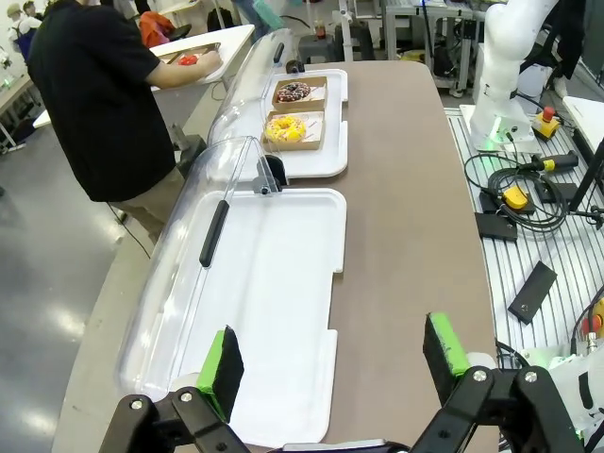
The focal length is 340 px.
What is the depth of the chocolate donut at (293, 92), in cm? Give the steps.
Actual span ≈ 8.6 cm
Edges: (277, 92), (310, 92)
Span in pixels = 310 − 277 = 33 px
Distance from the camera = focal length × actual span ÷ span in pixels = 340 × 8.6 ÷ 33 = 88.6 cm
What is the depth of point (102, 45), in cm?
66.3
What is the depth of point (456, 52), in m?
2.06
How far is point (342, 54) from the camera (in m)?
2.27
